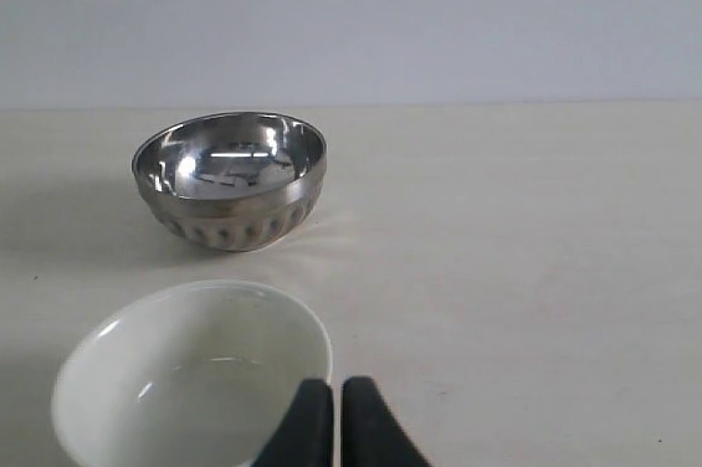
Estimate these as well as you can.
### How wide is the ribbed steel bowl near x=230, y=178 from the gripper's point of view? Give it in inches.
4.8 inches

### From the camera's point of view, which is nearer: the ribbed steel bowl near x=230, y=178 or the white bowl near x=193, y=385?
the white bowl

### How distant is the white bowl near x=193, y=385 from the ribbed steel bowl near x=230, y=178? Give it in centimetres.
18.4 centimetres

